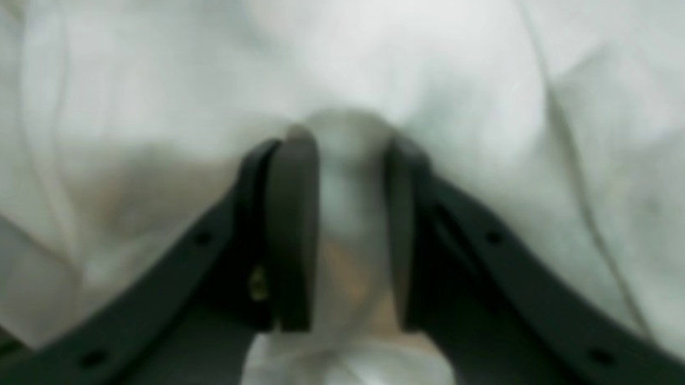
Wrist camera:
> is the spot at (x=415, y=290) behind the spot at (x=94, y=20) depth-wise
(a) Yes (b) No
b
> For this image, determine the depth of the spot at (x=344, y=104).
(a) 6.5 centimeters (b) 12.3 centimeters
b
> What's the distance from my viewpoint to the t-shirt seen at (x=397, y=21)?
(a) 5.5 centimeters (b) 12.0 centimeters (c) 26.1 centimeters (d) 2.6 centimeters
b
